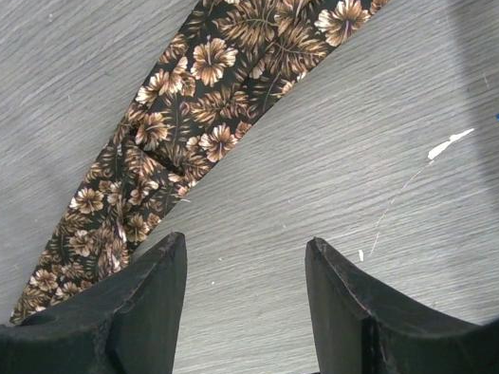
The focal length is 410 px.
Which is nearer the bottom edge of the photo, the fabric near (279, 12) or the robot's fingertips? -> The robot's fingertips.
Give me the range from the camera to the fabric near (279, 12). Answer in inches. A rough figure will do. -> 8 in.
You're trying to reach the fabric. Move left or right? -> Right.
